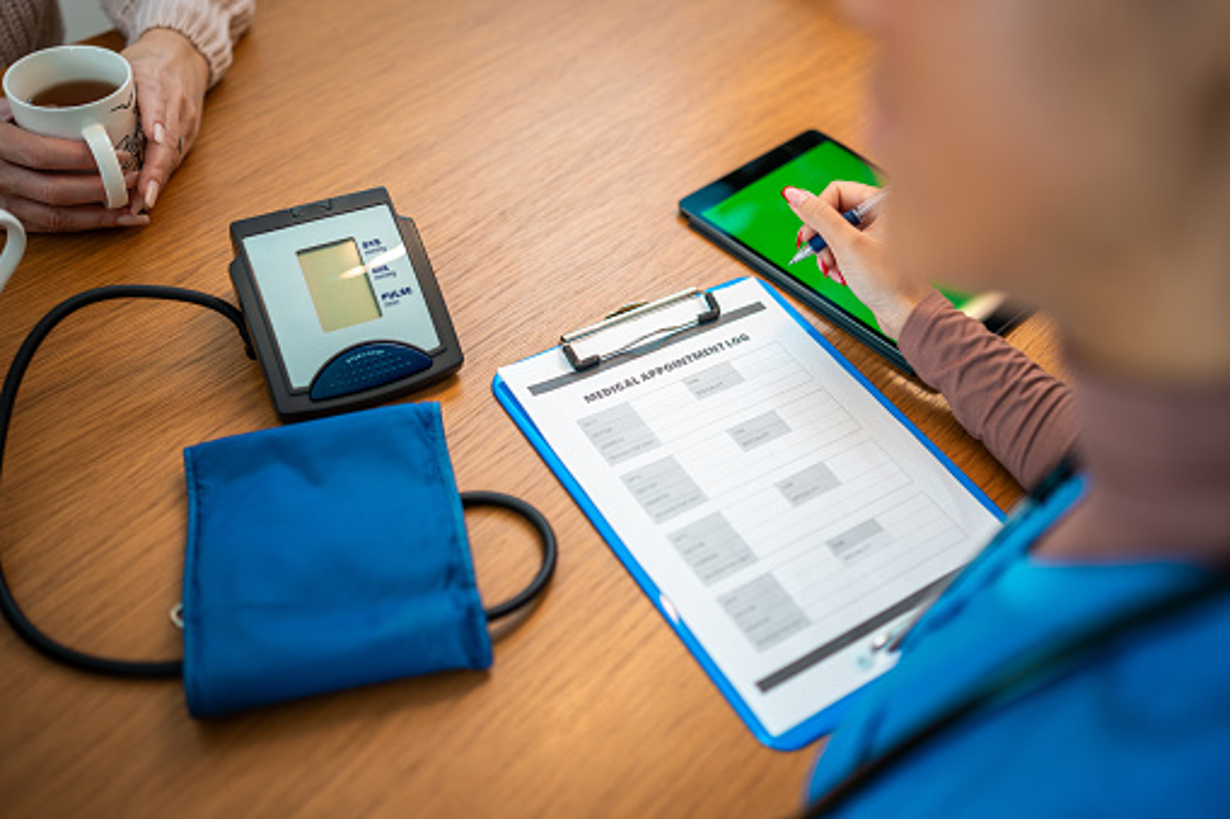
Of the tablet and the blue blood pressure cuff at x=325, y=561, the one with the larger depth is the tablet.
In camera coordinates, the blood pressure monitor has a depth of 991 millimeters.
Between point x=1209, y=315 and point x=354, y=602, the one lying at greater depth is point x=354, y=602.
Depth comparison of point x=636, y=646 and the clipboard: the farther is the clipboard.
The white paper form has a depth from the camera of 942 millimeters.
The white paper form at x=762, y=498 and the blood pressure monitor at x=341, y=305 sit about 288 millimeters from each other.
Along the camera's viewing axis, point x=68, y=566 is 897 millimeters out.
